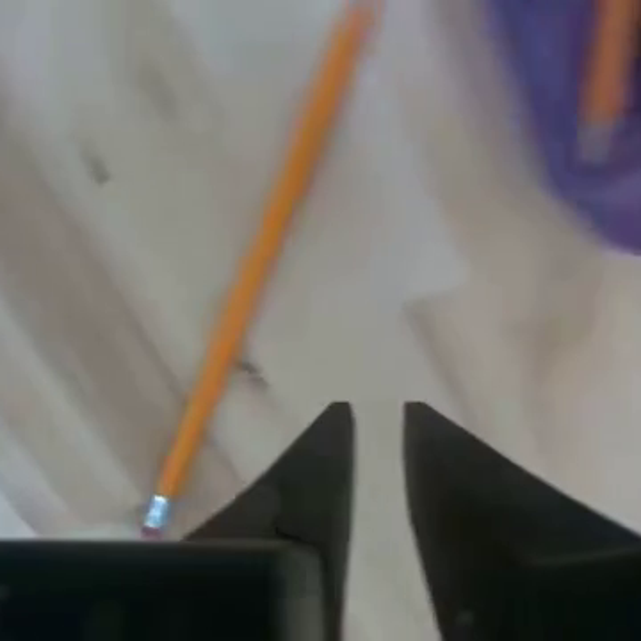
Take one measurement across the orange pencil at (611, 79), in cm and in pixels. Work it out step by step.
Real size ≈ 1.1 cm
Endpoints: (585, 75), (628, 83)
Size in pixels = √((628 - 585)² + (83 - 75)²) = 44 px
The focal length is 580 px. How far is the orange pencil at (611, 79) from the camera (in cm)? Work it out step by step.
Distance = focal length · real size / size in pixels = 580 · 1.1 / 44 = 14.5 cm
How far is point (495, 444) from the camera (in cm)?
19.1
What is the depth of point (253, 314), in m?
0.175
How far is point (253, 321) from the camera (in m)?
0.176
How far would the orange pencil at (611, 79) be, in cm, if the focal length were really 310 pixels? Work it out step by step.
Distance = focal length · real size / size in pixels = 310 · 1.1 / 44 = 7.8 cm
